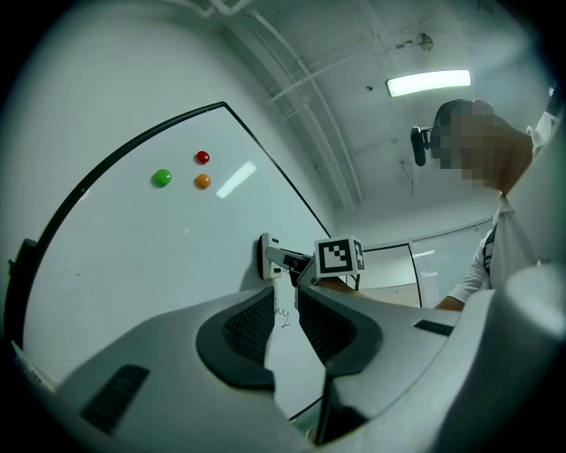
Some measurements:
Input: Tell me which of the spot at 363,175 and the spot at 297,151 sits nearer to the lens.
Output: the spot at 297,151
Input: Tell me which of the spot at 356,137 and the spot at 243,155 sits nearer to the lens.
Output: the spot at 243,155
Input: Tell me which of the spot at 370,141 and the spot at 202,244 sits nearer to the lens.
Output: the spot at 202,244
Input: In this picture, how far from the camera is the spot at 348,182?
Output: approx. 8.4 feet
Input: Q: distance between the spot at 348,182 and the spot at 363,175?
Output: approx. 1.1 feet
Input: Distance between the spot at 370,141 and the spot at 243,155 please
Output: approx. 8.2 feet
